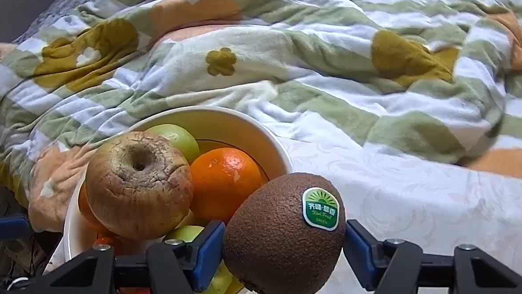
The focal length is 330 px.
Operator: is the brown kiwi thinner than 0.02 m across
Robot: No
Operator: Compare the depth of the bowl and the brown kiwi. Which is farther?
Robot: The bowl
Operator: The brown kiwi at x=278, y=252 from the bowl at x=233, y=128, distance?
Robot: 0.172 m
